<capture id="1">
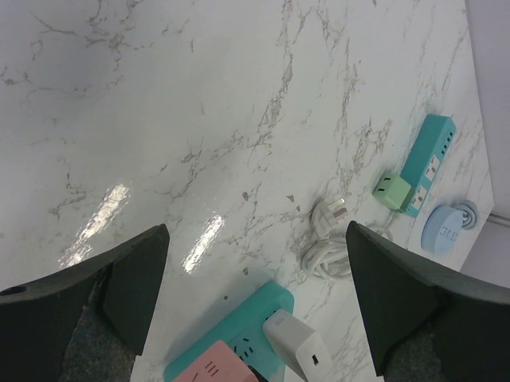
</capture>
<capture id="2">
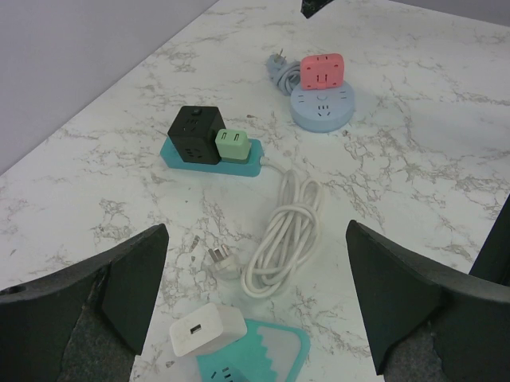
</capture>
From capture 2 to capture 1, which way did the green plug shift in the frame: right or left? Right
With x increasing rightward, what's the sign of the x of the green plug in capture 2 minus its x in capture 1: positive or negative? Negative
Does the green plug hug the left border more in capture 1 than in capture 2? No
